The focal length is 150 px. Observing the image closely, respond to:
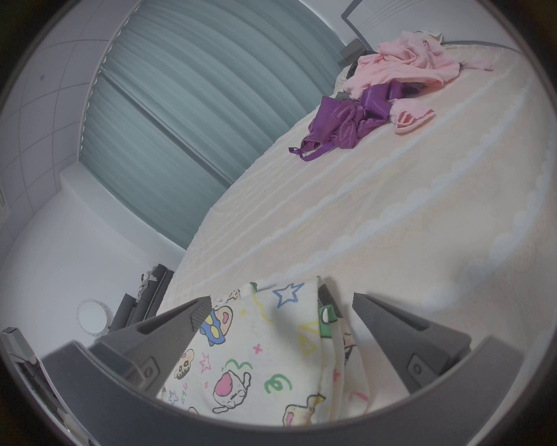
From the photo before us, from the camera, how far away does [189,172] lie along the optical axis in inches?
56.01

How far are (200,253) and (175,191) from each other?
1.438 meters

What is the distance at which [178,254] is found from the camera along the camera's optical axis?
83.22 inches

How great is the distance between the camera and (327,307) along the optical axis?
9.4 centimetres

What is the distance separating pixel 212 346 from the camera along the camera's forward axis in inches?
4.70

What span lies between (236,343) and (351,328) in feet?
0.292

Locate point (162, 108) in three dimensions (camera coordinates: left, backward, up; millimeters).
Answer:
(1123, -999, 1122)

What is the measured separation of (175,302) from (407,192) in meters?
0.661

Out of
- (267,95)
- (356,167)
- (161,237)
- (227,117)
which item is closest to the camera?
(356,167)

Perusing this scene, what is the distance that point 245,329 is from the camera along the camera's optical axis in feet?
0.340

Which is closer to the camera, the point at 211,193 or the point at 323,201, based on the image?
the point at 323,201

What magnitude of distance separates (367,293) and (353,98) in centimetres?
39.4

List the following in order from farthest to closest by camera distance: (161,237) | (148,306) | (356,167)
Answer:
(161,237) > (148,306) > (356,167)

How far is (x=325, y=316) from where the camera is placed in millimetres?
88

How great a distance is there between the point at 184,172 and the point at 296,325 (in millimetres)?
1791

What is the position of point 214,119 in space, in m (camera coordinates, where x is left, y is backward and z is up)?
(0.569, -1.129, 0.940)

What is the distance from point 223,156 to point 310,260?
1.490m

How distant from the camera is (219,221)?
65.1 cm

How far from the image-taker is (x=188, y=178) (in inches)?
57.63

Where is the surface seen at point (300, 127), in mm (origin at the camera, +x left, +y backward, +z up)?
(-116, -696, 502)

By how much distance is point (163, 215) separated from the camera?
178.2 cm

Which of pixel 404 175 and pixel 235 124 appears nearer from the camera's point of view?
pixel 404 175

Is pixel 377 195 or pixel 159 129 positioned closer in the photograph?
pixel 377 195
